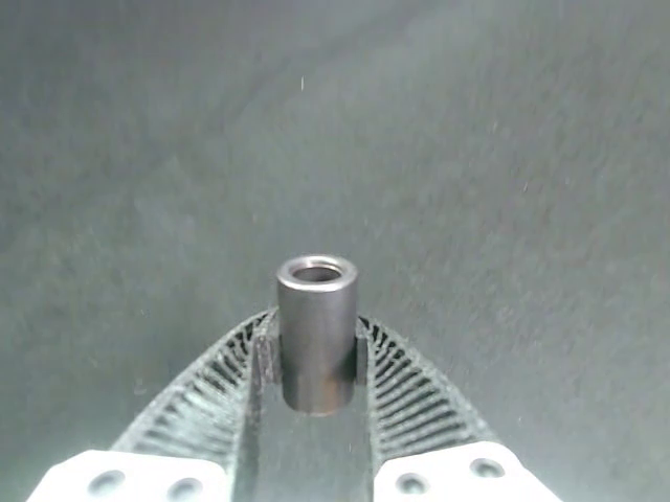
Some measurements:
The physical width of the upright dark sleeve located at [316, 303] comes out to 0.7 in.
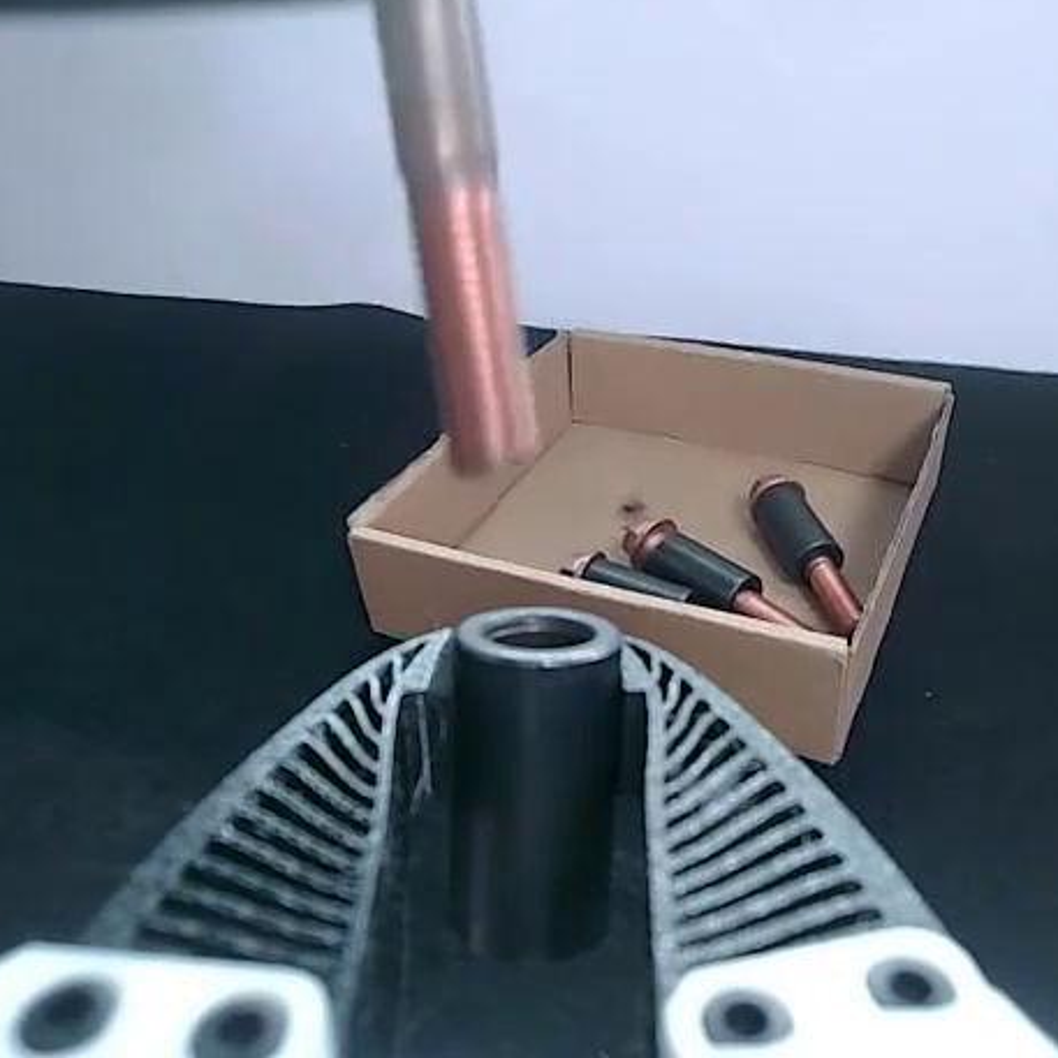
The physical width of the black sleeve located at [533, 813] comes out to 0.7 in.
